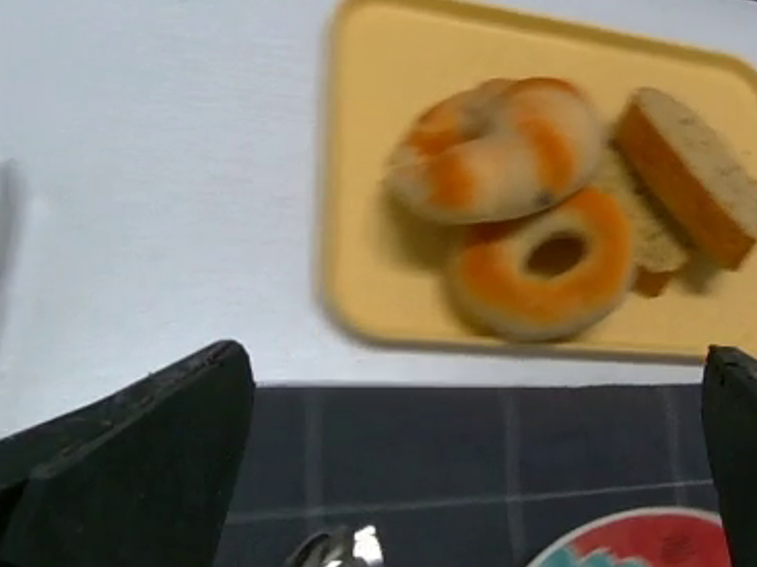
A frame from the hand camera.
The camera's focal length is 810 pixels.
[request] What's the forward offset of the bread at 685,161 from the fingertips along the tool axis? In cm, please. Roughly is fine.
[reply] Around 25 centimetres to go.
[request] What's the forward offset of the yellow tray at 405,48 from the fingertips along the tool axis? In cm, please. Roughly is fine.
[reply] Around 33 centimetres to go.
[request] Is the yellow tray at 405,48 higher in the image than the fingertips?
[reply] Yes.
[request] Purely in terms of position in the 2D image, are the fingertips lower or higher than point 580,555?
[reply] In the 2D image, the fingertips appear higher than point 580,555.
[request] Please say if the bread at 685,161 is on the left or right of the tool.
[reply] Right for the bread at 685,161.
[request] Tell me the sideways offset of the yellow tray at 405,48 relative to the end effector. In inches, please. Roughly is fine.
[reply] It's 2 inches to the left.
